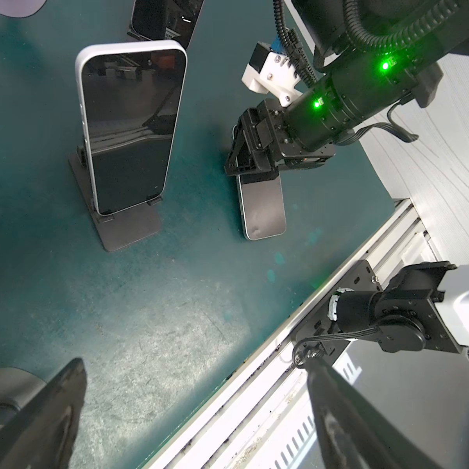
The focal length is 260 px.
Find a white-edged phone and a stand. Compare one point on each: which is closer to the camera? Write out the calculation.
White-edged phone: pixel (130, 75), depth ≈ 16.3 cm
Stand: pixel (133, 223), depth ≈ 30.3 cm
Compare the depths: 16.3 < 30.3
Closer: white-edged phone
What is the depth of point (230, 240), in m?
0.356
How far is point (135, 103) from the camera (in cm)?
17.9
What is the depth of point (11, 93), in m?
0.287
